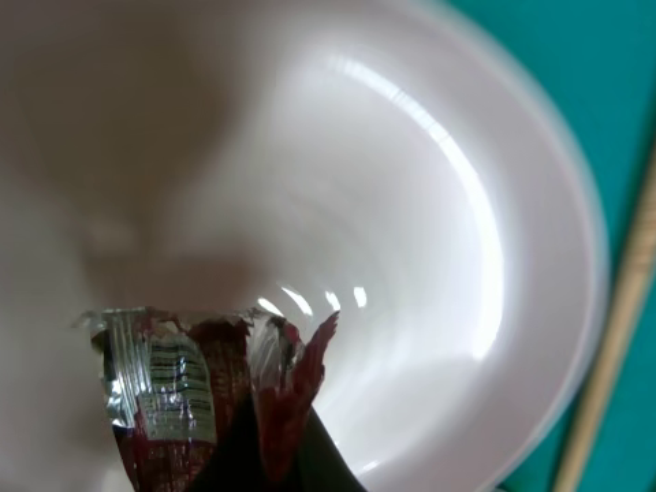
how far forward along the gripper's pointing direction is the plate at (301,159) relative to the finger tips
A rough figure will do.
2 centimetres in the pointing direction.
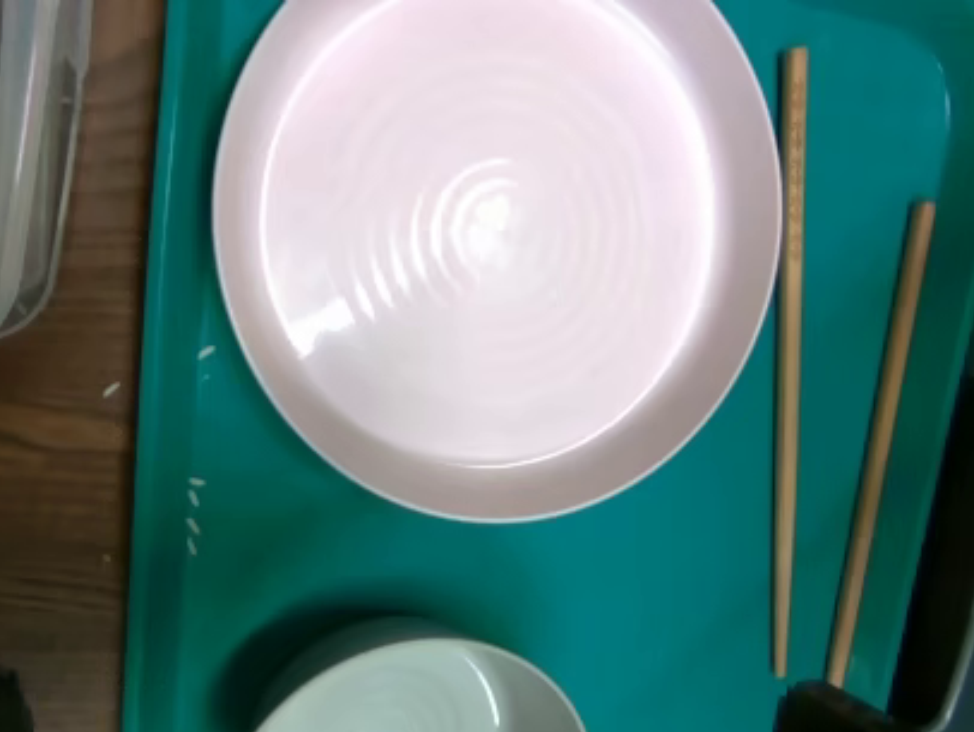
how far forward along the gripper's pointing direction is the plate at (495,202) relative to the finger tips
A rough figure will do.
19 centimetres in the pointing direction.
